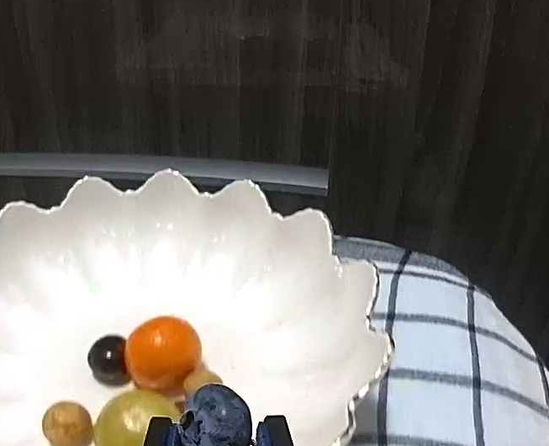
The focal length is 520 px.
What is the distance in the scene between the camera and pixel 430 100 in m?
0.601

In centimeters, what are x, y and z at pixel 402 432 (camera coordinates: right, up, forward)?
(7.6, -11.7, 27.5)

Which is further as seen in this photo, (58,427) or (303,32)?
(303,32)

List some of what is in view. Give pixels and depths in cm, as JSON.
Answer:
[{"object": "blue-checked cloth", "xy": [462, 387], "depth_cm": 30.3}, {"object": "green grape", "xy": [130, 429], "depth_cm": 21.8}, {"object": "small tan fruit", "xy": [67, 427], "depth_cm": 23.8}, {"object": "white scalloped bowl", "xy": [8, 302], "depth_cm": 31.9}, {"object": "small dark fruit", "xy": [109, 359], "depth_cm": 28.1}, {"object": "blueberry", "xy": [216, 429], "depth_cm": 10.9}]

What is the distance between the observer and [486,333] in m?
0.344

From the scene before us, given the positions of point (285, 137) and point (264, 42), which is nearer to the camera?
point (264, 42)

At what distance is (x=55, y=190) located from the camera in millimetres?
716

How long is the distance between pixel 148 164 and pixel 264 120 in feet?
0.556

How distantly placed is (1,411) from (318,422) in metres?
0.184

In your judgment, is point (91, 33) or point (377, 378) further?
point (91, 33)

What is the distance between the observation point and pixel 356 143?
2.108ft

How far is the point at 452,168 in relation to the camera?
642mm

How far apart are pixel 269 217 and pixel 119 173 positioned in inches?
15.46

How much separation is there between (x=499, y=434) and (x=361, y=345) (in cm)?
10.8

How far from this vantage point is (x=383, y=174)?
26.00 inches

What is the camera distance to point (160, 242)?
1.237ft

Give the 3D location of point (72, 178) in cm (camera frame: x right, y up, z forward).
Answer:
(-28.6, 6.9, 70.3)

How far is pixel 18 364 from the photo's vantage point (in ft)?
0.965
